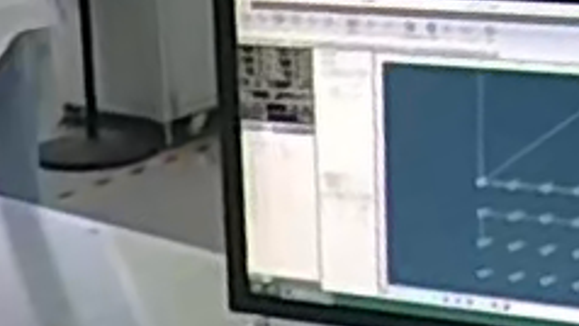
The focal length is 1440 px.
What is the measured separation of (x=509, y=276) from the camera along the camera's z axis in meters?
1.009

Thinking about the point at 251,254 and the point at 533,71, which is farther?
the point at 251,254

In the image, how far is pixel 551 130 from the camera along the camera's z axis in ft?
3.180

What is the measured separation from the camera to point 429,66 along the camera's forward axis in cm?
99.0

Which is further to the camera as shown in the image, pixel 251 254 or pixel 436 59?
pixel 251 254

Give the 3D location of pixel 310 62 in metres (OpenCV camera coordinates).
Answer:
(0.015, -0.072, 1.025)

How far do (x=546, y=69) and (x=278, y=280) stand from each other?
26.7cm

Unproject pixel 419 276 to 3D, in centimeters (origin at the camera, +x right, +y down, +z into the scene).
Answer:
(9.4, 8.1, 103.9)

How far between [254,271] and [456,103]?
0.213m

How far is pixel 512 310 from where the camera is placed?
1017 mm

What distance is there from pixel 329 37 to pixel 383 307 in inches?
8.17

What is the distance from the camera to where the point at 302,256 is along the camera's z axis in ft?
3.520

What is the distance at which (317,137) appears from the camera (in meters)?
1.040

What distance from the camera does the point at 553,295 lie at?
100.1 centimetres

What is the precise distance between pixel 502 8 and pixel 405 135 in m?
0.120

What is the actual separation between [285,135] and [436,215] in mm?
125

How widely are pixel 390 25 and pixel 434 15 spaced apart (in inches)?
1.34

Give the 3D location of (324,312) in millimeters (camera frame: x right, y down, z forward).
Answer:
(27, 113, 1094)

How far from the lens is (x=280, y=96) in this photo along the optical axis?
1.044 m

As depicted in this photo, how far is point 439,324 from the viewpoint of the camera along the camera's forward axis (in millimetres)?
1061
